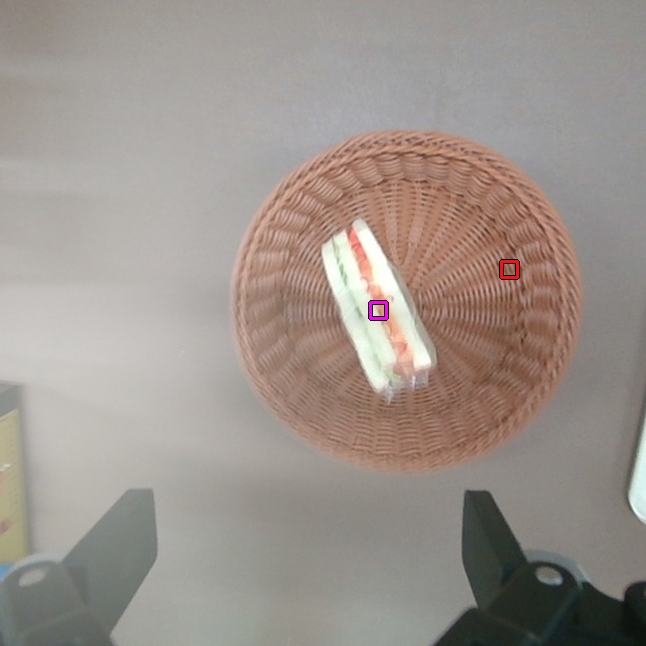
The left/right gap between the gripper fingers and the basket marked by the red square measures 15 cm to the right.
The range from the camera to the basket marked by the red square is 47 cm.
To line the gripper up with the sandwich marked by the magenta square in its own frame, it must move 3 cm up.
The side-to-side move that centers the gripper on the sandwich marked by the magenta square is 3 cm to the right.
